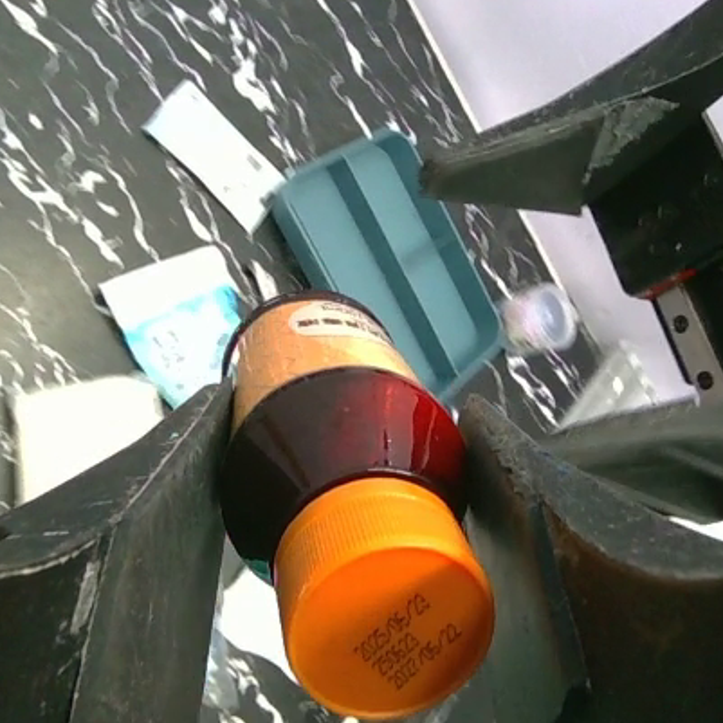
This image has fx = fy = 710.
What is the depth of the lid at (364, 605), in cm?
9.2
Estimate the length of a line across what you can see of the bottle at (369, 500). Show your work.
Physical span ~ 4.0 cm
Edge pixels: (228, 528), (462, 483)
Span in the image = sqrt((462 - 228)**2 + (528 - 483)**2) = 238 px
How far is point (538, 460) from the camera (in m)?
0.099
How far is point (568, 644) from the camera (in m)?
0.067
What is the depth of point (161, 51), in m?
0.505
